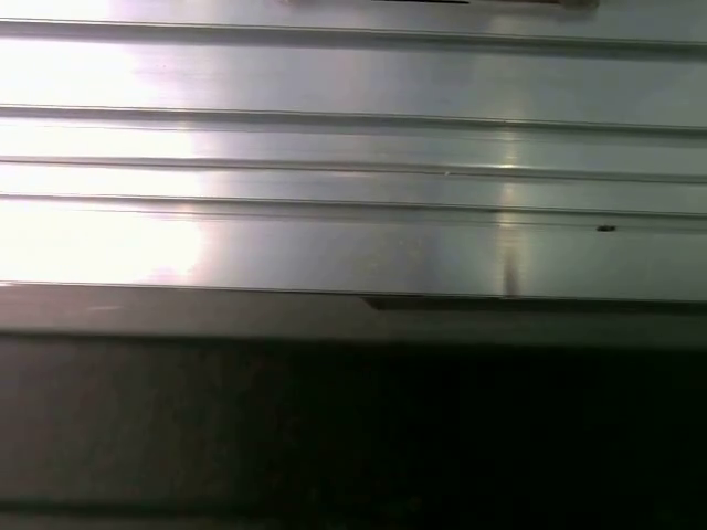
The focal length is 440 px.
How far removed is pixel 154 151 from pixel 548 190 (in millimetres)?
183

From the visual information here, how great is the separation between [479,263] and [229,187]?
0.121 m

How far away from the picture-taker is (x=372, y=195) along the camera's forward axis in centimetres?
20.2

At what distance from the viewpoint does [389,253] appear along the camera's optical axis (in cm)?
20.4

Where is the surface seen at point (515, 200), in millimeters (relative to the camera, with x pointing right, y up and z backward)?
(77, 32, -204)

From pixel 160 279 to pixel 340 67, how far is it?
5.05 inches

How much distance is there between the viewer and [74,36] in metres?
0.198

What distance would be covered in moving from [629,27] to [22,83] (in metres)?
0.279

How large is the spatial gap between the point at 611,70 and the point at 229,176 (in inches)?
7.20

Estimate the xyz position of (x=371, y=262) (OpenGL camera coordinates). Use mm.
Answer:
(9, 3, -204)

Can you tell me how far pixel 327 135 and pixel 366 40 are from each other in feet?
0.155

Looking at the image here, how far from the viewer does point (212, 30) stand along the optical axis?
19.9cm

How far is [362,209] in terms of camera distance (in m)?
0.204

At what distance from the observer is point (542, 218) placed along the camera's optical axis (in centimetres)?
20.5

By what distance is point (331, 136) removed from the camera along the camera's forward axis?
0.655 ft

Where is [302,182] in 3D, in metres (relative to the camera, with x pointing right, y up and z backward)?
(-0.023, 0.040, -0.202)

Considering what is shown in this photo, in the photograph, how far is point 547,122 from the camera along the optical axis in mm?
200

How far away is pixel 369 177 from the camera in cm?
20.2
